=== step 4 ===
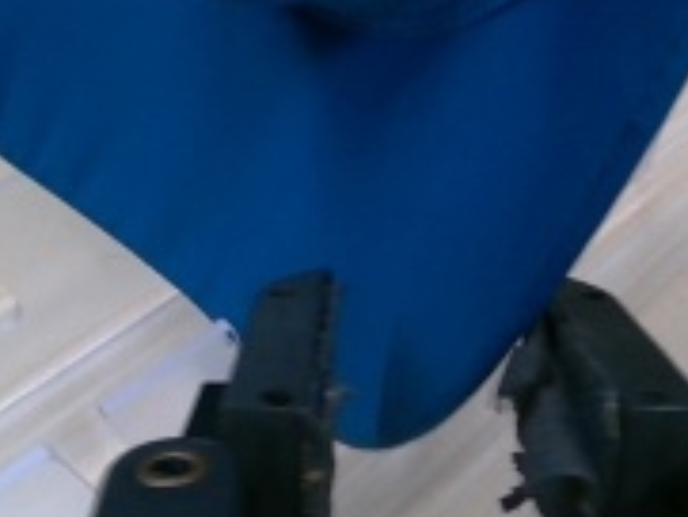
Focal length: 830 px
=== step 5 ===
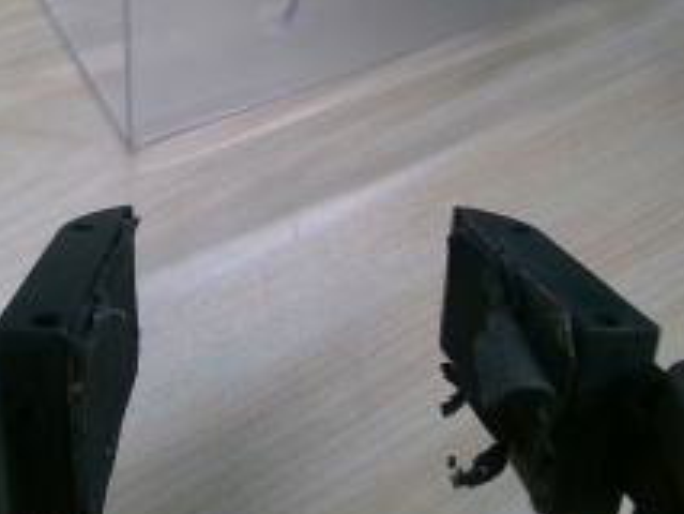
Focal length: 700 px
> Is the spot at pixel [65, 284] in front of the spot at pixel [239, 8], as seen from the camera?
Yep.
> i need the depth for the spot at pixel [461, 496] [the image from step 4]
202 mm.
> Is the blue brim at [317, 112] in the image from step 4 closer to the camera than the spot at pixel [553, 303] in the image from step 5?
Nope.
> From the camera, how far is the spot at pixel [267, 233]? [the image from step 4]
147 mm.
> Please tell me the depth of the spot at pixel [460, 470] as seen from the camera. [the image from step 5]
141 mm.
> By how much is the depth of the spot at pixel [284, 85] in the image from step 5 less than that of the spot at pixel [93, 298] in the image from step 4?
68 mm.
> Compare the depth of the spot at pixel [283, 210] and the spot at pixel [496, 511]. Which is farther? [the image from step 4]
The spot at pixel [496, 511].
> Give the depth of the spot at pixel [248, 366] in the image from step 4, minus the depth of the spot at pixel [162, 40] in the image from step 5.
-55 mm.
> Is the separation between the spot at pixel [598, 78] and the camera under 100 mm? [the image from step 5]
Nope.
